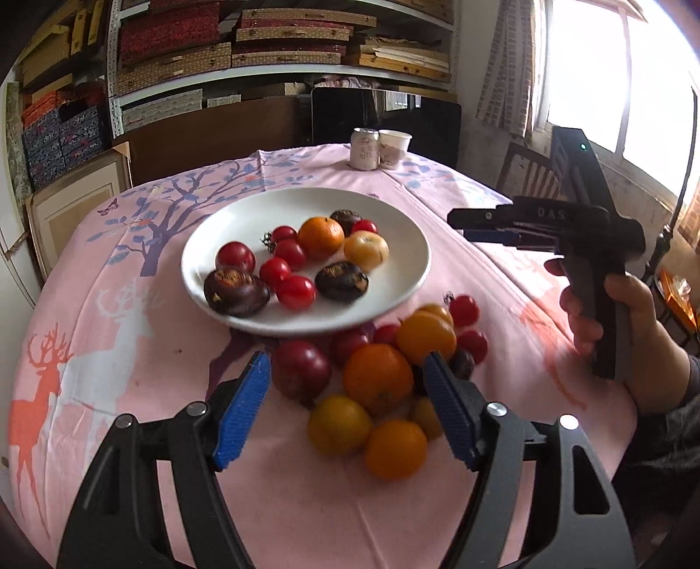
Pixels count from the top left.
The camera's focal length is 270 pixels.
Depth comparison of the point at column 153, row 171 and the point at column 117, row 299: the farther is the point at column 153, row 171.
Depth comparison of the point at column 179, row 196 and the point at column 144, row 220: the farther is the point at column 179, row 196.
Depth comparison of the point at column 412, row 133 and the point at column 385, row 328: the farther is the point at column 412, row 133.
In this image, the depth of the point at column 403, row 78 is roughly 45 inches.
